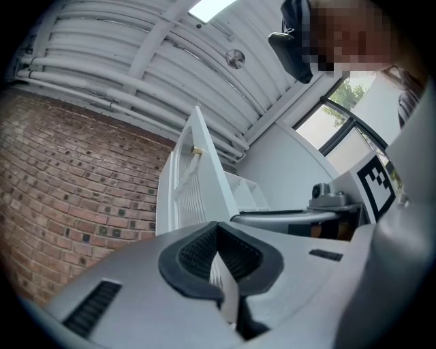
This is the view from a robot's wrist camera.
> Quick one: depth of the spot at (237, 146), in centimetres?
It's about 173.9cm away.
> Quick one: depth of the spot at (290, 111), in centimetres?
It's about 136.3cm away.
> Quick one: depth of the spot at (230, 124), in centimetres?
It's about 164.9cm away.
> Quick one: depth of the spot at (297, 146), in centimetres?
It's about 120.8cm away.
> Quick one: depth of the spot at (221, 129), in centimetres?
It's about 121.1cm away.
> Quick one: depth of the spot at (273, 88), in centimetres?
It's about 126.6cm away.
